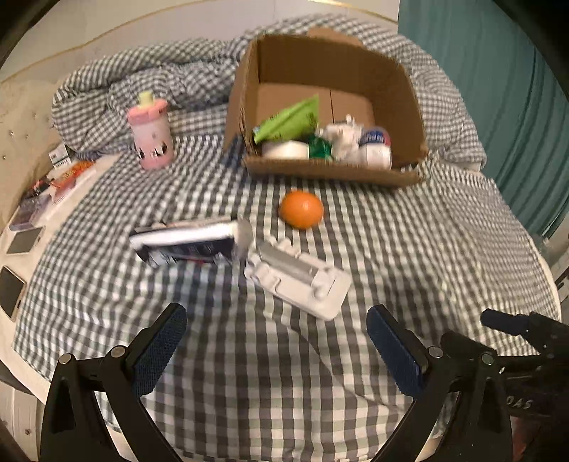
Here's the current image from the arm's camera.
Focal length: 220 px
What's the camera depth reading for point (228,274) (cm)? Tell me briefly.
Depth: 23 cm.
How much distance lies between point (222,160) and point (237,279), point to point (cm)? Tell me briefly.
About 26 cm, straight-line.
Estimate the distance from the camera to point (165,150). Report lengths in cm. Tell me briefly.
About 37 cm from the camera.
How much distance separates the camera from point (237,279) (cm)? Tell me briefly.
About 23 cm.
Please tell me the depth of point (371,215) as seen from the camera. Report lengths in cm. Tell me briefly.
I'd say 31 cm.
